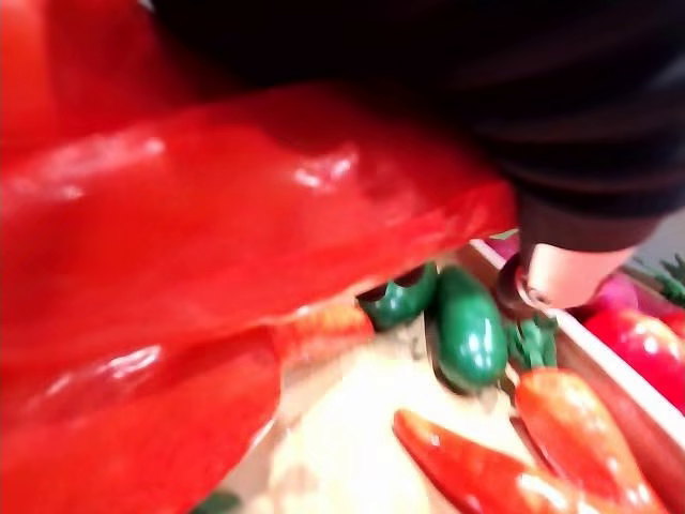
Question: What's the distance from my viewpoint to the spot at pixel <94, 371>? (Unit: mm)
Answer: It's about 75 mm away.

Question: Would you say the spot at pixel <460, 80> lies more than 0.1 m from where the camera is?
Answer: No.

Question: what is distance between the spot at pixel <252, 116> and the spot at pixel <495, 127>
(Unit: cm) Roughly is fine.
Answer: Around 5 cm.

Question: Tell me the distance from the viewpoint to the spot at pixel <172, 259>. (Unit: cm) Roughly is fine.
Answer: Somewhere near 7 cm.

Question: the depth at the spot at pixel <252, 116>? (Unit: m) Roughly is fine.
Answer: Depth: 0.07 m.

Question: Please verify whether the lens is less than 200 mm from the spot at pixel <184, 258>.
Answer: Yes.

